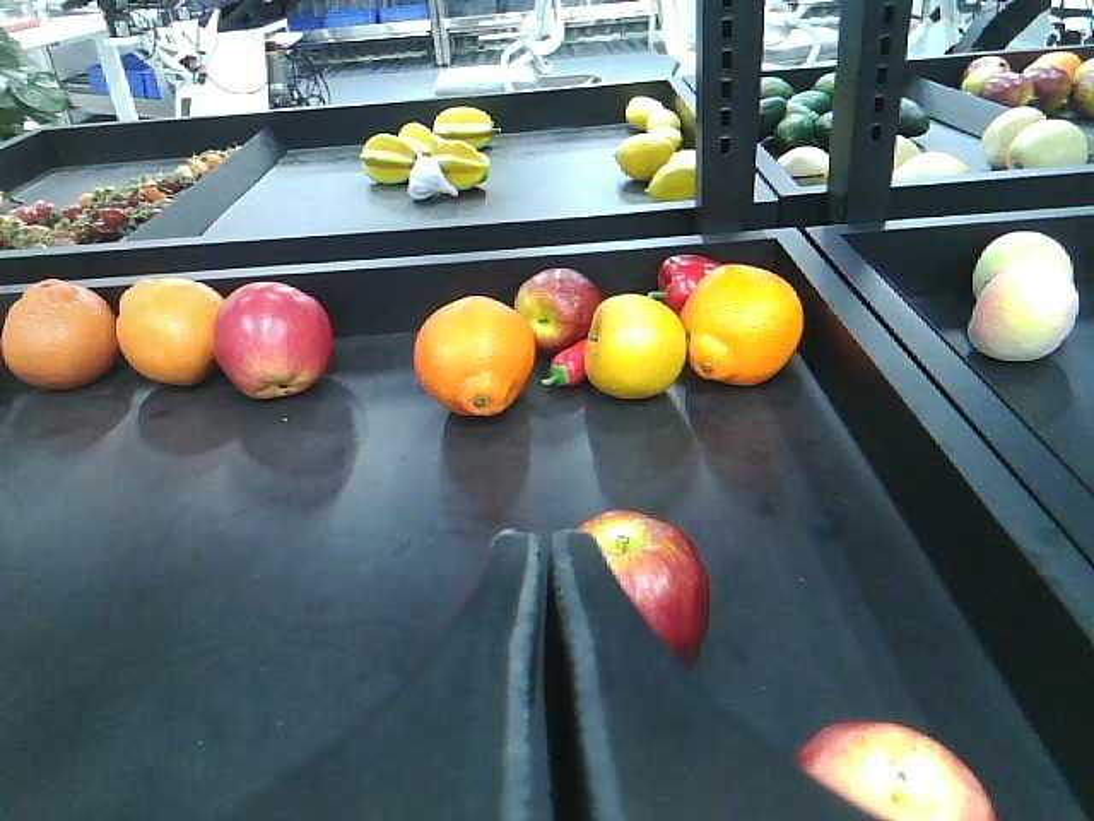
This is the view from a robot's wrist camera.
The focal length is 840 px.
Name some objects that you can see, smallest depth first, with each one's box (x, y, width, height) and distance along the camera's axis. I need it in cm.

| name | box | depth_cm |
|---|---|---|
| red apple | [795, 722, 202, 99] | 29.7 |
| red apple | [578, 510, 133, 155] | 39.1 |
| orange fruit | [414, 296, 123, 120] | 63.8 |
| orange fruit | [680, 263, 123, 122] | 64.4 |
| red apple | [214, 282, 121, 117] | 66.4 |
| orange fruit | [116, 277, 106, 108] | 69.4 |
| red chili pepper | [542, 339, 46, 48] | 69.8 |
| orange fruit | [0, 279, 118, 111] | 71.6 |
| red apple | [515, 267, 88, 87] | 72.4 |
| red chili pepper | [658, 253, 63, 38] | 75.8 |
| green avocado | [759, 96, 27, 44] | 129.1 |
| red apple | [979, 72, 55, 36] | 131.7 |
| red apple | [1022, 65, 51, 48] | 133.8 |
| orange fruit | [1031, 51, 51, 26] | 139.1 |

